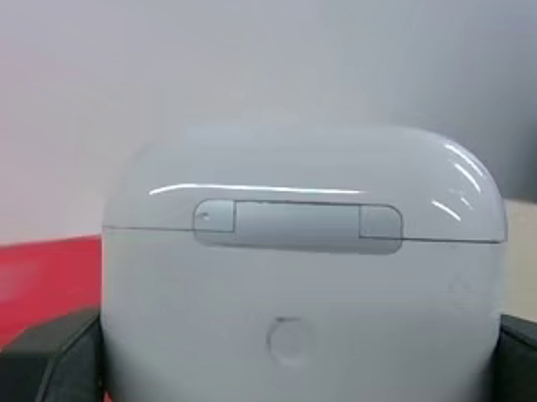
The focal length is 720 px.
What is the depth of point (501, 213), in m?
0.090
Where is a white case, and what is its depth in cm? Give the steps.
Position in the image: (301, 302)
Edges: (102, 298), (499, 298)
Size in pixels = 499 - 102 = 397 px
Actual size ≈ 5.1 cm
Depth = focal length * actual size / size in pixels = 720 * 5.1 / 397 = 9.2 cm
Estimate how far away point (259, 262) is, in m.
0.090
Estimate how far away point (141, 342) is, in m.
0.094
